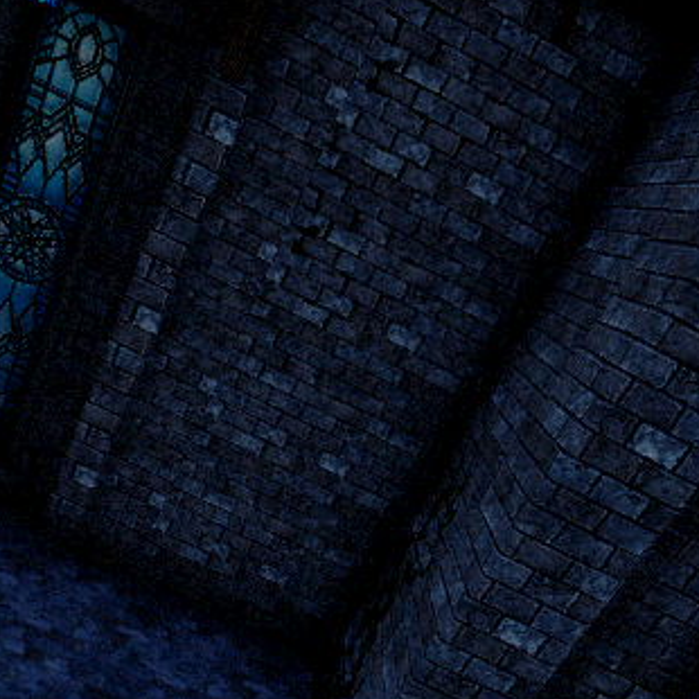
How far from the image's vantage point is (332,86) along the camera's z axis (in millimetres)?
7200

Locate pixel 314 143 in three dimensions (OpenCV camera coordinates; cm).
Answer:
(-37, -185, 728)

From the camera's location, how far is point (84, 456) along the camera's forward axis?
7734mm

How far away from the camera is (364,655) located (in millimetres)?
6828

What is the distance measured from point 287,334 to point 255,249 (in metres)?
0.90

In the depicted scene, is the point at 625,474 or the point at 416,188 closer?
the point at 625,474

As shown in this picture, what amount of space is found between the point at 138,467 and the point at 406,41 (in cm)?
493

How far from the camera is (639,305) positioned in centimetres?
460

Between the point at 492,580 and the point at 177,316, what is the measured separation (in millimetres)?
4418

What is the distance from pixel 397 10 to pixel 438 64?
57 cm

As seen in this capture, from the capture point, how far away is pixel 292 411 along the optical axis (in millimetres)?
7752

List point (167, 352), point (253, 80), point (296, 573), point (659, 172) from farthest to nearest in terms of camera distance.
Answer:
point (296, 573) → point (167, 352) → point (253, 80) → point (659, 172)

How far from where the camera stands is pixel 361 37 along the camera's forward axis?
7.14 meters

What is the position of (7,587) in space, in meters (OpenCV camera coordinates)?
(-3.55, 2.44, 6.87)

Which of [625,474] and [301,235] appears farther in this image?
[301,235]

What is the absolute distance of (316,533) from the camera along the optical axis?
8020 millimetres

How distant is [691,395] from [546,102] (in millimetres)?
3782

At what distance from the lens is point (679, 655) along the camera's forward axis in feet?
16.5

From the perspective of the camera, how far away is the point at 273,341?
300 inches

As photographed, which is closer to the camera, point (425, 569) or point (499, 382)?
point (425, 569)

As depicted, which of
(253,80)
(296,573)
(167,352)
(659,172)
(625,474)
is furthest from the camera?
(296,573)

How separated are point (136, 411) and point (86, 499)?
122 cm

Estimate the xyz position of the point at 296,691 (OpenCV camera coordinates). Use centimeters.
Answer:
(-59, 385, 755)
